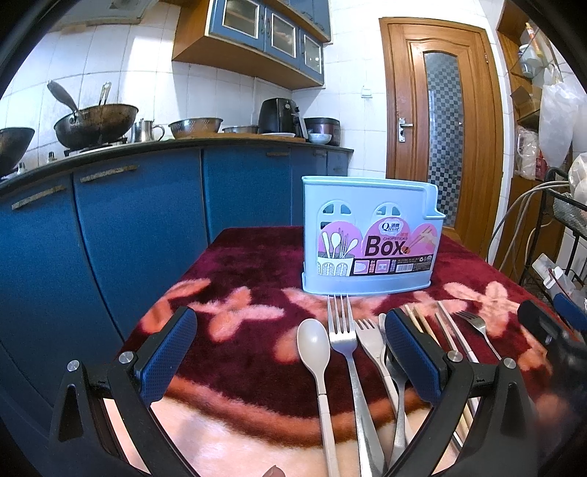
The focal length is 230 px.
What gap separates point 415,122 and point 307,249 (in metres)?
1.501

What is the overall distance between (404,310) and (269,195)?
2.492 ft

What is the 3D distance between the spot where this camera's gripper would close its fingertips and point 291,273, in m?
0.200

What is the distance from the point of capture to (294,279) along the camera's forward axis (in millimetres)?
315

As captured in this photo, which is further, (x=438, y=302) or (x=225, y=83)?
(x=225, y=83)

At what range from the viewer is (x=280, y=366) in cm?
16.5

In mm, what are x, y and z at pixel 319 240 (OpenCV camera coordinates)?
(30, -5, 257)

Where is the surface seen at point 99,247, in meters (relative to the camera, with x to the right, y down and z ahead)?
(-0.455, 0.007, 0.387)

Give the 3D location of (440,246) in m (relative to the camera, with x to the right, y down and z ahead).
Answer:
(0.324, 0.002, 0.420)

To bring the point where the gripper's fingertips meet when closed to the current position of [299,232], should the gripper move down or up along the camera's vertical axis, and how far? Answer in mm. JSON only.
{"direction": "up", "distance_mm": 63}

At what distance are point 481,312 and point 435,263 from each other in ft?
0.513

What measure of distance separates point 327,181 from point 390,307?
15.9 centimetres

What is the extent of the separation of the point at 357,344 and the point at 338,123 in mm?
1541

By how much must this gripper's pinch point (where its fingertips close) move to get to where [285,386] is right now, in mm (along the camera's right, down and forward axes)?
(-5, 71, 15)

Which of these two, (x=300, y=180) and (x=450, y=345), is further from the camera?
(x=300, y=180)

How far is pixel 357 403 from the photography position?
12.8 centimetres

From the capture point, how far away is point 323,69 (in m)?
1.369

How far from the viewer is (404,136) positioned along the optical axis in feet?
4.217

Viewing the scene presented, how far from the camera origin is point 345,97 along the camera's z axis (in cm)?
140.0

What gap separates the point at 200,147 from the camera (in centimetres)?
57.6

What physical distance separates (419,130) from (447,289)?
1415 mm

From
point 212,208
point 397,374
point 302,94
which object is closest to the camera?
point 397,374

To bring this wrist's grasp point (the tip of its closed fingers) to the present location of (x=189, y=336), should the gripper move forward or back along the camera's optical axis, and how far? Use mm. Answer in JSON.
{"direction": "back", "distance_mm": 37}

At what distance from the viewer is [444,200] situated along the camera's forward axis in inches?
50.67

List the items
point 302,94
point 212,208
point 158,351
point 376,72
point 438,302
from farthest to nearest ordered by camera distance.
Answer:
point 302,94
point 376,72
point 212,208
point 438,302
point 158,351

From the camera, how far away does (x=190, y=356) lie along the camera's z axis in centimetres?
16.4

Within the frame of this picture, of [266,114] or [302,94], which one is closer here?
[266,114]
